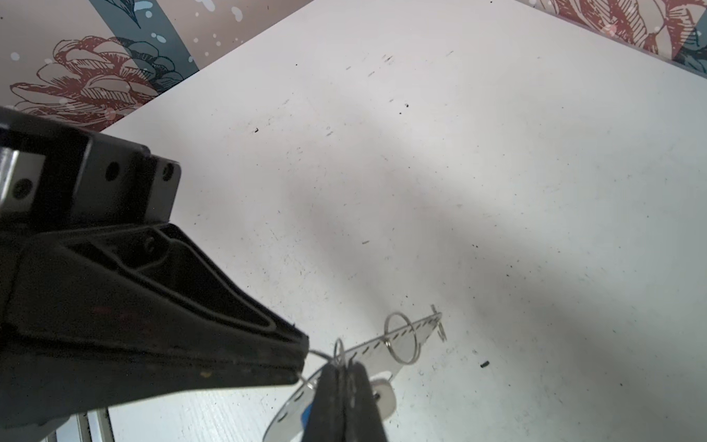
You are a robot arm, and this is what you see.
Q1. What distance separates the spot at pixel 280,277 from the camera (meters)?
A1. 0.378 meters

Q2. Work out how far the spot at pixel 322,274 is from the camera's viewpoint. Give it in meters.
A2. 0.373 meters

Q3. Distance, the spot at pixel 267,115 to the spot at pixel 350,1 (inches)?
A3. 10.9 inches

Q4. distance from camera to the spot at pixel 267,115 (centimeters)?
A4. 49.6 centimeters

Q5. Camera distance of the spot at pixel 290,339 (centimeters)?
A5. 12.4 centimeters

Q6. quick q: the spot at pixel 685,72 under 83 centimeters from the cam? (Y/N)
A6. Y

